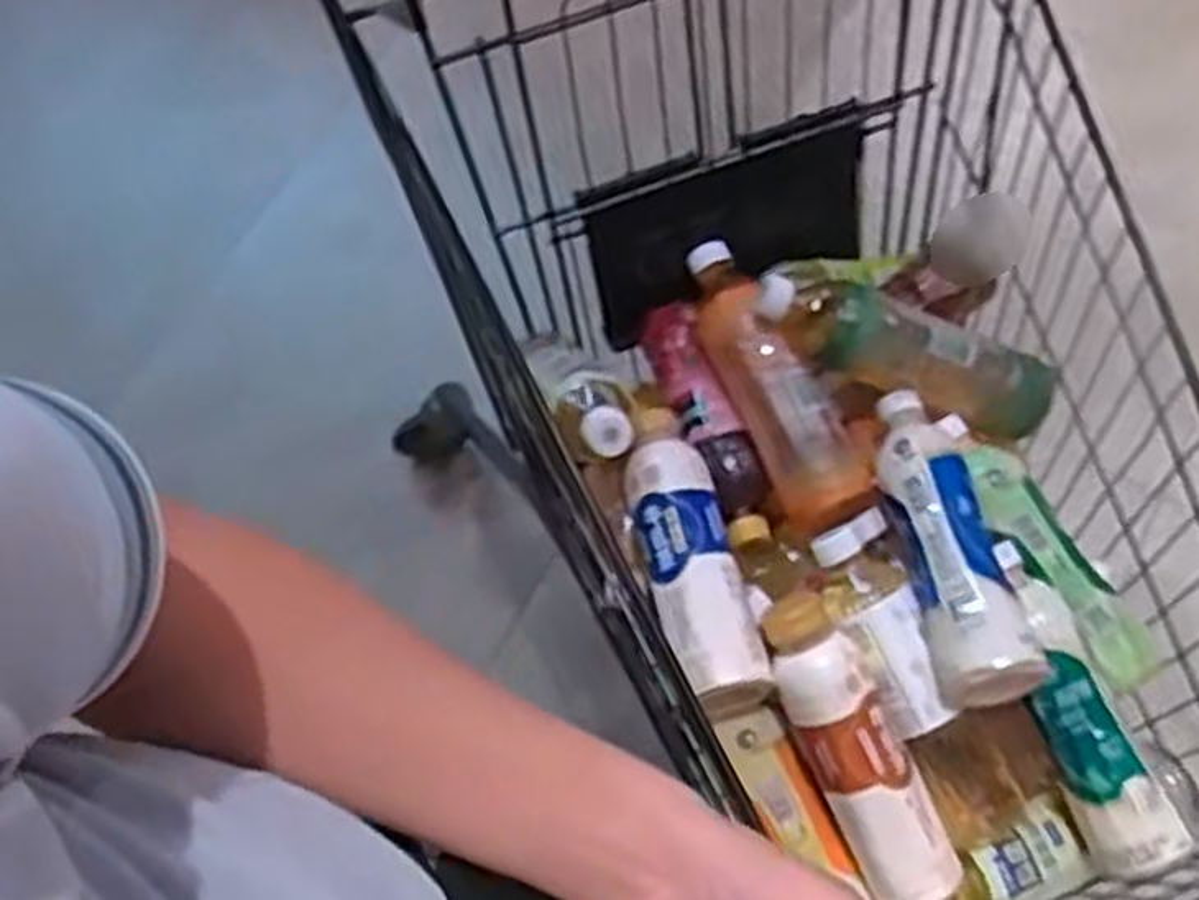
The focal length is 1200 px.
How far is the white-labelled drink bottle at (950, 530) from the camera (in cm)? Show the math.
Edge pixels: (883, 397), (1003, 704)
True span ≈ 21.9 cm
Apparent span = √((1003 − 883)² + (704 − 397)²) = 330 px
Depth = focal length × true span / apparent span = 1200 × 21.9 / 330 = 79.6 cm
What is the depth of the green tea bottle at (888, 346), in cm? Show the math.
Edge pixels: (757, 295), (1049, 408)
True span ≈ 22.8 cm
Apparent span = √((1049 − 757)² + (408 − 295)²) = 313 px
Depth = focal length × true span / apparent span = 1200 × 22.8 / 313 = 87.4 cm
